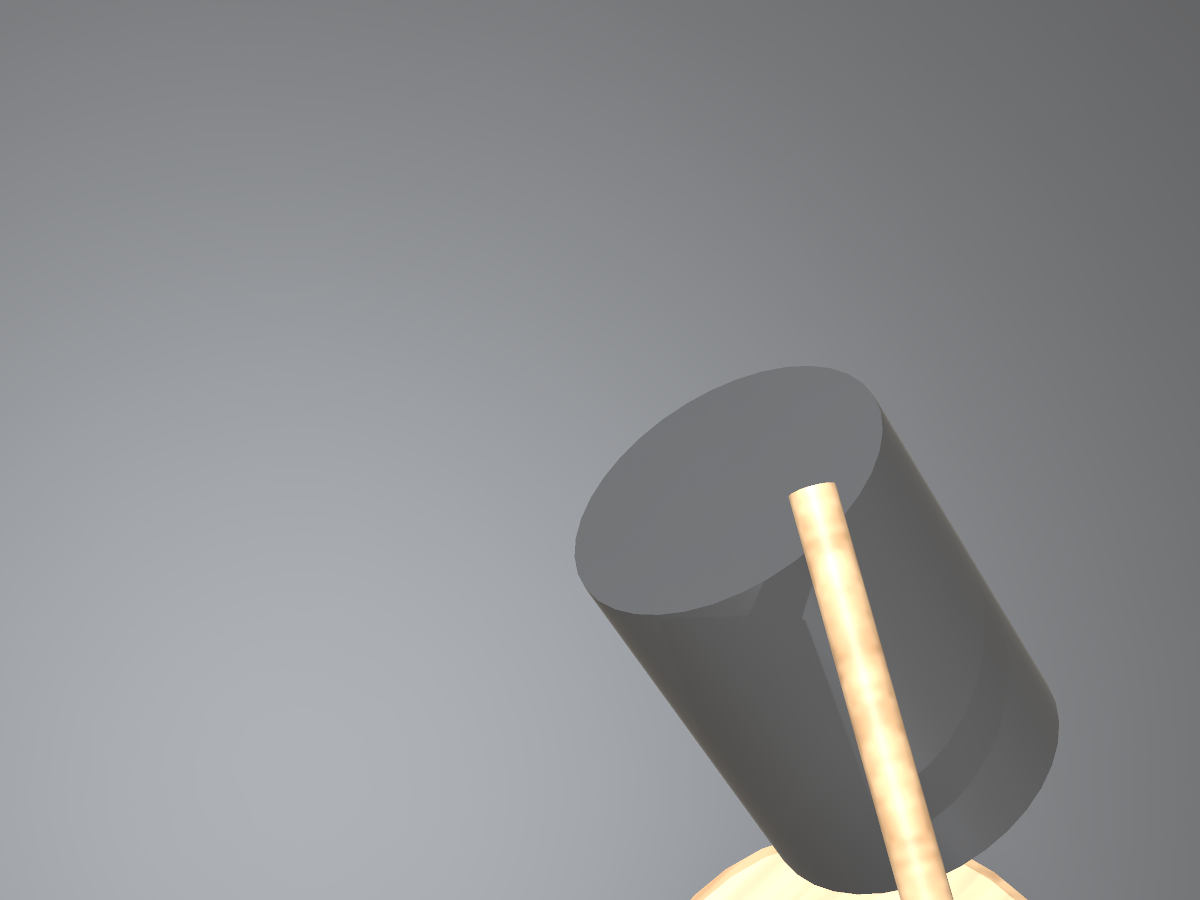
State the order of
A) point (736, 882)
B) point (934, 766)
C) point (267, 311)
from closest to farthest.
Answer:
1. point (934, 766)
2. point (736, 882)
3. point (267, 311)

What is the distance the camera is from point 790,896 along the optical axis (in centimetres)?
69.7

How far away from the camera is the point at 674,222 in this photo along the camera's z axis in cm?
77.8

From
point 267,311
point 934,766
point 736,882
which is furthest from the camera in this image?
point 267,311

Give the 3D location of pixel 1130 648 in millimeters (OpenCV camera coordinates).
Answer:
(158, 59, 731)

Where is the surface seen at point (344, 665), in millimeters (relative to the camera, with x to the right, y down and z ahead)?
(-77, 65, 736)

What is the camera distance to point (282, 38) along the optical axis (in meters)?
0.803

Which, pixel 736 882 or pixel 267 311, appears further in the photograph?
pixel 267 311

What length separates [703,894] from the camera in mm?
699

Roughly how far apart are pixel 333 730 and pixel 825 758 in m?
0.236

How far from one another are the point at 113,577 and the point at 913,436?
9.76 inches

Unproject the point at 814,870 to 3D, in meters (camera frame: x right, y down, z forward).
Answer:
(0.049, 0.097, 0.564)

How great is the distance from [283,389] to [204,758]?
0.386ft

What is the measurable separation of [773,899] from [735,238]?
0.689ft

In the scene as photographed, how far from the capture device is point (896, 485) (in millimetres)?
519

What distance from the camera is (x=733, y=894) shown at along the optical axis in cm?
69.7

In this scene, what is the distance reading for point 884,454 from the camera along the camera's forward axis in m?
0.517

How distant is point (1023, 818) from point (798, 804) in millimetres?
191

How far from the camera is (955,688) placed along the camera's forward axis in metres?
0.534

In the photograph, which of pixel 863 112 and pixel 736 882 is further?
pixel 863 112

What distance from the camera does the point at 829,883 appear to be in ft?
1.853

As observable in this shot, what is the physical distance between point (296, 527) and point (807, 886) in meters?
0.189
